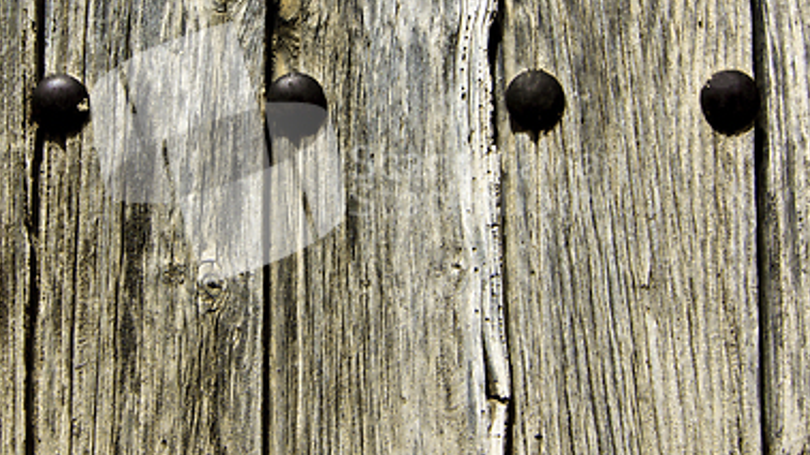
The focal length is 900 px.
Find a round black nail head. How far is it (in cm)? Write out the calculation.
Location: (296, 105)
Endpoints: (289, 137), (302, 73)
Size in the image = √((302 - 289)² + (137 - 73)²) = 65 px
Physical size ≈ 3.0 cm
Distance = focal length × physical size / size in the image = 900 × 3.0 / 65 = 41.5 cm
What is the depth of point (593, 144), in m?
0.41
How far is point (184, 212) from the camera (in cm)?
41.3
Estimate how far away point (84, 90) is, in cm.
41.5
